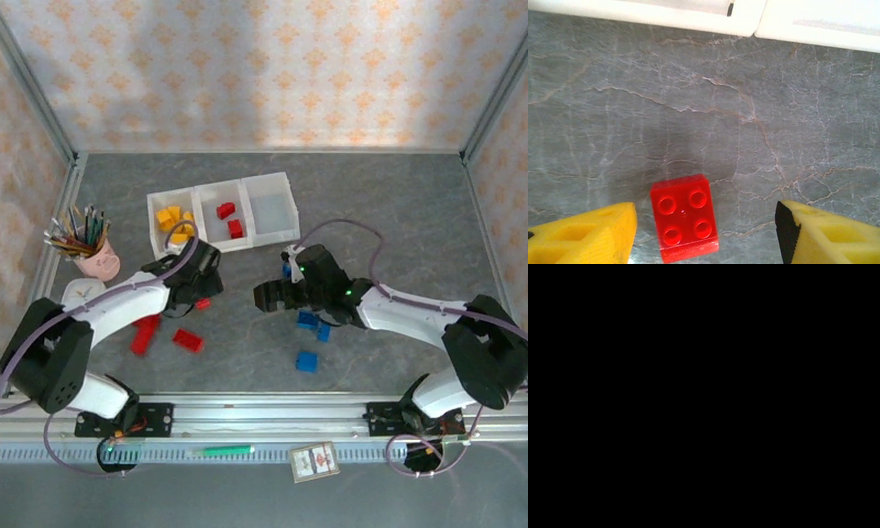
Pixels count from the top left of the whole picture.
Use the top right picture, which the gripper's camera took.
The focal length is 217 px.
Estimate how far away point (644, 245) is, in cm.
13.0
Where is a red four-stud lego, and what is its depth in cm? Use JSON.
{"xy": [684, 218], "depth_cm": 11.2}
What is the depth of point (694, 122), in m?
0.14
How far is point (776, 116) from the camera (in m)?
0.14
